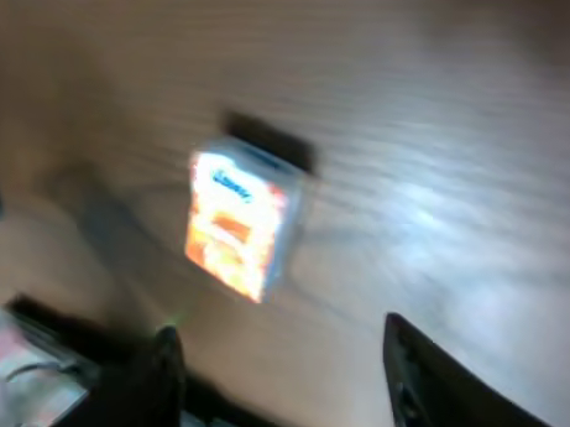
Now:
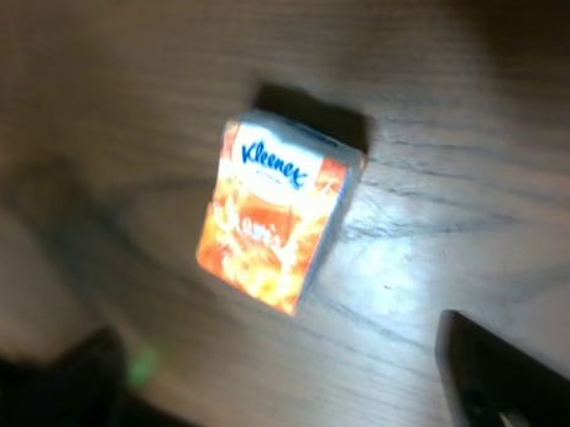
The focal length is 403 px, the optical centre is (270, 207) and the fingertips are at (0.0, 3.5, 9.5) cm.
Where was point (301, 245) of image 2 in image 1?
[258, 251]
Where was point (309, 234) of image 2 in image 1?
[263, 243]
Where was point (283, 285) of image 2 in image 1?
[248, 280]
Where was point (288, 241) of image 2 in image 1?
[248, 247]
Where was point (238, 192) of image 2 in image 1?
[208, 205]
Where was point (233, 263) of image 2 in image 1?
[211, 258]
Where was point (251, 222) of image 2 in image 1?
[220, 228]
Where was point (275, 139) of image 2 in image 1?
[232, 166]
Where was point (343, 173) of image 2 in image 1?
[285, 196]
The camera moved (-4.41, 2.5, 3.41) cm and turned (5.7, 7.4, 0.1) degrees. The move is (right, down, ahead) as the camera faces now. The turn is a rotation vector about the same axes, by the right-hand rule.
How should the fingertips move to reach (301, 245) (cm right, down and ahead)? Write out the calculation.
In image 1: (258, 251)
Lens distortion: small
Corrected for the turn = (258, 251) rotated by (-5.7, -7.4, -0.1) degrees = (205, 293)
Shift in x = 205 - 301 = -96 px
Pixels from centre = 205 - 270 = -65 px
Depth = (focal length × move right - pixels from centre × move ahead) / shift = (403 × (-4.41) - (-65) × 3.41) / (-96) = (-1777.23 - (-221.65)) / (-96) = -1555.58 / (-96) = 16.2 cm
Right of the camera = (x - centre x) × depth / focal length = (301 - 270) × 16.2 / 403 = 1.2 cm
Down from the camera = (y - centre y) × depth / focal length = (245 - 207) × 16.2 / 403 = 1.5 cm
From the fingertips = (right, down, depth) - fingertips = (1.2, 1.5, 16.2) - (0.0, 3.5, 9.5) = (1.2, -2.0, 6.7) cm
If I closed now, would that point be between the fingertips? no
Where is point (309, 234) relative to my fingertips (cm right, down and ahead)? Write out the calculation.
In image 1: (263, 243)
Lens distortion: small
Corrected for the turn = (263, 243) rotated by (-5.7, -7.4, -0.1) degrees = (210, 285)
Shift in x = 210 - 309 = -99 px
Pixels from centre = 210 - 270 = -60 px
Depth = (focal length × move right - pixels from centre × move ahead) / shift = (403 × (-4.41) - (-60) × 3.41) / (-99) = (-1777.23 - (-204.6)) / (-99) = -1572.63 / (-99) = 15.9 cm
Right of the camera = (x - centre x) × depth / focal length = (309 - 270) × 15.9 / 403 = 1.5 cm
Down from the camera = (y - centre y) × depth / focal length = (234 - 207) × 15.9 / 403 = 1.1 cm
From the fingertips = (right, down, depth) - fingertips = (1.5, 1.1, 15.9) - (0.0, 3.5, 9.5) = (1.5, -2.4, 6.4) cm
If I closed now, would that point be between the fingertips? no
